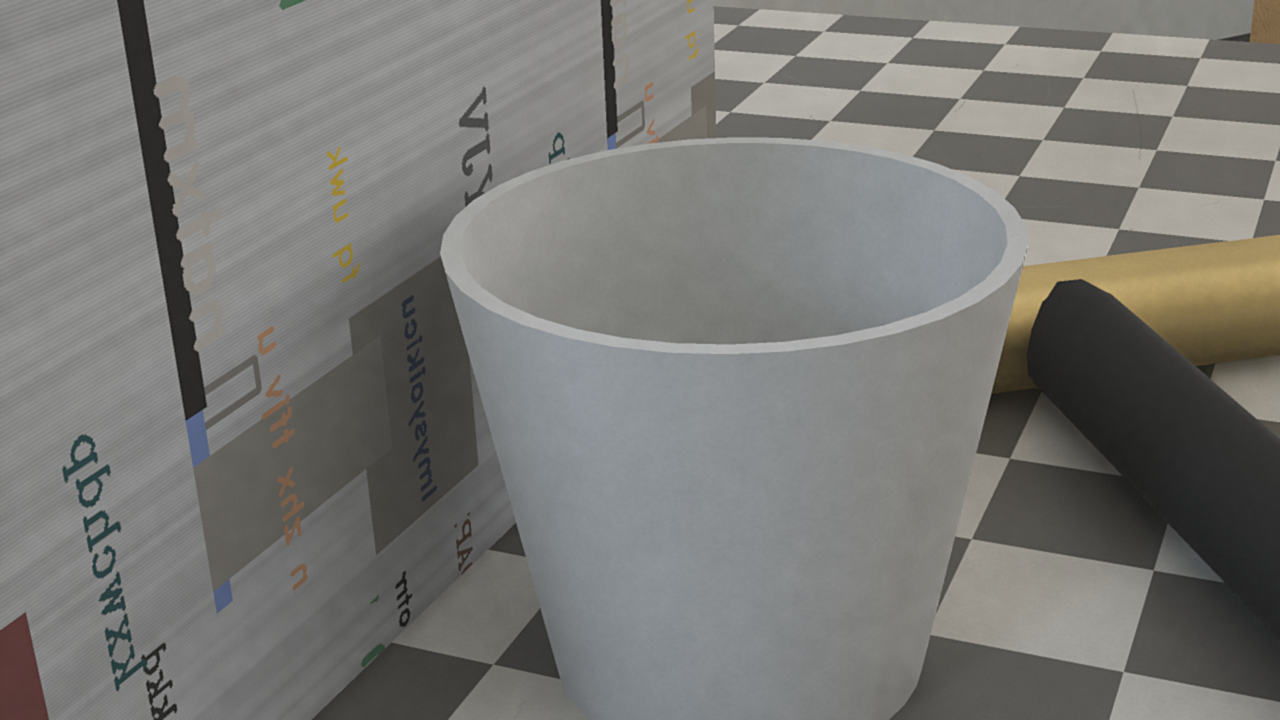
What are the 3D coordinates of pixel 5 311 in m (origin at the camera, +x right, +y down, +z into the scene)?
(-0.077, -0.006, 0.220)

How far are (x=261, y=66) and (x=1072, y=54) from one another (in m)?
0.426

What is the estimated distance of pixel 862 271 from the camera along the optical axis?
1.024 ft

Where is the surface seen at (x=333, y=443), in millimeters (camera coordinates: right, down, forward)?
(-49, 13, 289)

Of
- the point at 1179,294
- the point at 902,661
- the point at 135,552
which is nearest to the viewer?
the point at 135,552

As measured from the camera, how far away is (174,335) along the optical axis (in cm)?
24.9

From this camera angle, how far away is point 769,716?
276 mm

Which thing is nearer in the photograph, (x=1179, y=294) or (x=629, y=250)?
(x=629, y=250)

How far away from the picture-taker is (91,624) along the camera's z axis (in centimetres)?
24.3

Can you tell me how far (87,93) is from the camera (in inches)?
8.91

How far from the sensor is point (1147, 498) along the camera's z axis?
0.335 m

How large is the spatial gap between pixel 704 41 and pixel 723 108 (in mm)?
191

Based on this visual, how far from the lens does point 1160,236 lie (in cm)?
47.3

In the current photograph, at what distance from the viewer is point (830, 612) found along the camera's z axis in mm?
267

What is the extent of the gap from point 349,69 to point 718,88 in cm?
34.0

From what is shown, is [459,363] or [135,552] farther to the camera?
[459,363]

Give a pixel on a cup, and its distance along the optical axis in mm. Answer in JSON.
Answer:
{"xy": [737, 457], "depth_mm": 247}

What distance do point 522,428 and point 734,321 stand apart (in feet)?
0.233
